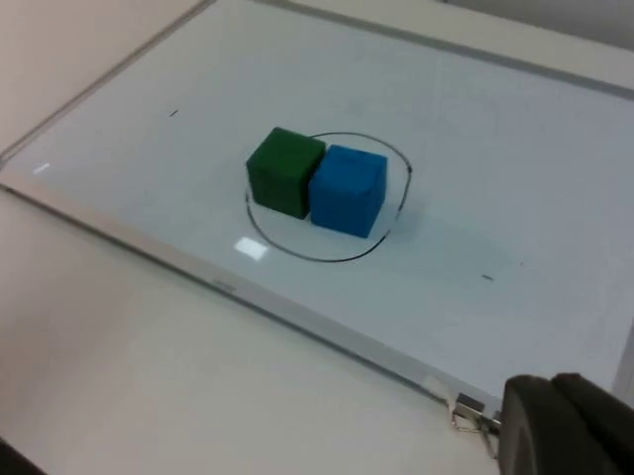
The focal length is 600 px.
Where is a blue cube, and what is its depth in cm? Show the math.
Pixel: (349, 183)
Endpoints: (337, 230), (357, 150)
Span in pixels = sqrt((357 - 337)^2 + (230 - 150)^2) = 82 px
Physical span: about 6.7 cm
Distance from the camera = focal length * physical span / span in pixels = 600 * 6.7 / 82 = 49.0 cm
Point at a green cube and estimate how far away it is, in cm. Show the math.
Pixel: (282, 165)
Endpoints: (271, 208), (294, 132)
Span in pixels = sqrt((294 - 271)^2 + (208 - 132)^2) = 79 px
Physical span: about 6.7 cm
Distance from the camera = focal length * physical span / span in pixels = 600 * 6.7 / 79 = 50.9 cm
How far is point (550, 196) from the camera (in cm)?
51.3
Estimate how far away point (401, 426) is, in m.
0.397
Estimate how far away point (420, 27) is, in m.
0.698
